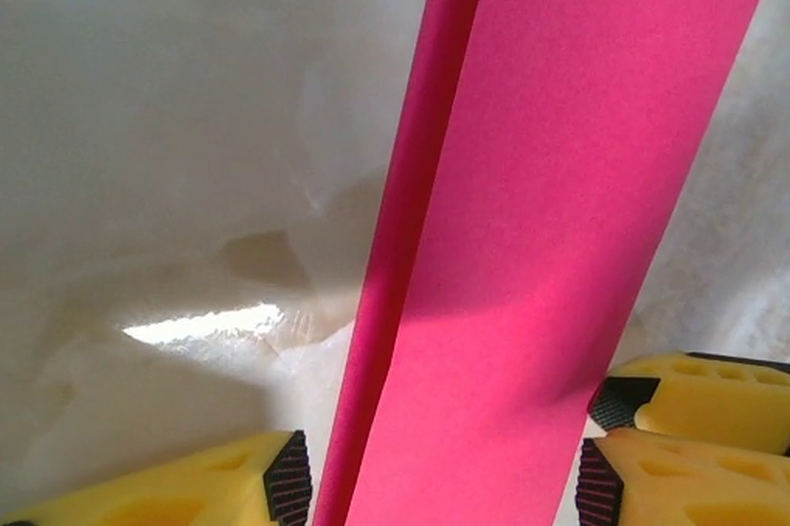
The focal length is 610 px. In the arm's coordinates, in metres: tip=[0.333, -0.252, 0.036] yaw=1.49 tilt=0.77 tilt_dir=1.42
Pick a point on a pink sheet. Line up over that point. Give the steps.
Pink sheet: at (562, 118)
Going straight down, the gripper lands at: (364, 396)
Error right in the image ≈ 0.048 m
Error up in the image ≈ 0.040 m
Image right, in the arm's axes = (cos(yaw), sin(yaw)) = (cos(1.49), sin(1.49)) = (0.081, 0.997)
Image up, in the arm's axes = (-sin(yaw), cos(yaw)) = (-0.997, 0.081)
Move = error right · image right + error up · image up = 0.048 · (0.081, 0.997) + 0.040 · (-0.997, 0.081) = (-0.036, 0.051) m
Target = tip + move = (0.333, -0.252) + (-0.036, 0.051) = (0.297, -0.201) m
Distance to move = √((-0.036)² + 0.051²) = 0.062 m
Lined up to begin with (within 0.02 m)? 0.062 ≥ 0.02, so no
